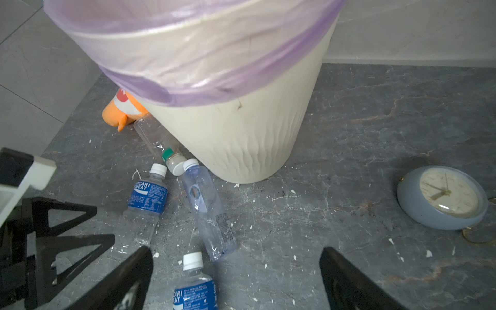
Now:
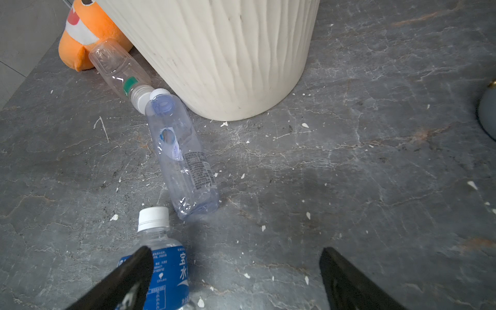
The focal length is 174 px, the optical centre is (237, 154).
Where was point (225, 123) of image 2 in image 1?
[237, 185]
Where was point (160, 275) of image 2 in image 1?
[205, 301]
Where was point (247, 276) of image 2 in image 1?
[255, 299]
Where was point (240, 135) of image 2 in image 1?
[248, 195]
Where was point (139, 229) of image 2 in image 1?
[184, 269]
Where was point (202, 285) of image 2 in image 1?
[224, 306]
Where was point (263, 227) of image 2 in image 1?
[266, 265]
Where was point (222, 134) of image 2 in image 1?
[235, 193]
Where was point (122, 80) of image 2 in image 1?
[161, 148]
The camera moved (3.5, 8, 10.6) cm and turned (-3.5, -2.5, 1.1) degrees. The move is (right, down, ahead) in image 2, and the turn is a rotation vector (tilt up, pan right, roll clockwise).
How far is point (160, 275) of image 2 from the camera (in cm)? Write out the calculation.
Same point in image 1: (205, 301)
Lens distortion: small, but non-square pixels can throw off triangulation
Estimated depth ≈ 15.1 cm
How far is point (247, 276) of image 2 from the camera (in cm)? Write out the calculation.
Same point in image 1: (255, 299)
Lens distortion: small, but non-square pixels can throw off triangulation
Estimated depth ≈ 18.1 cm
